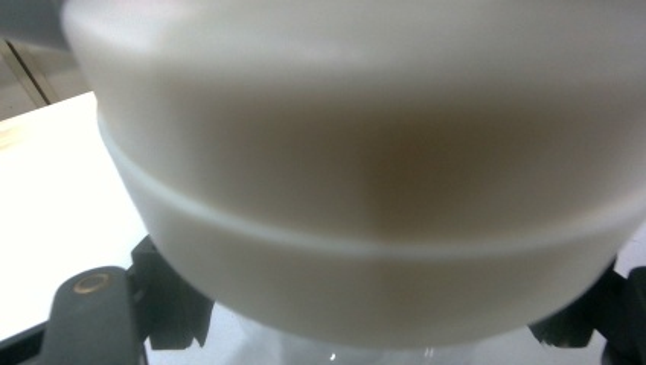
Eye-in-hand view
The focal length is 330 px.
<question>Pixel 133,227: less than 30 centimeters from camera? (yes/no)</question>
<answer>Yes</answer>
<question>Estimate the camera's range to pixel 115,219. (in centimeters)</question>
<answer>16.5 centimeters</answer>
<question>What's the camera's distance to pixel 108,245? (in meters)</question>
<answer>0.153 meters</answer>
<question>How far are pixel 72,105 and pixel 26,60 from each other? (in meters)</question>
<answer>1.046 meters</answer>
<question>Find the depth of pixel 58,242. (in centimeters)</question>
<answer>15.4 centimeters</answer>
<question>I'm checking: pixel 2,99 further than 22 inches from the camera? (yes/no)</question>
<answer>Yes</answer>
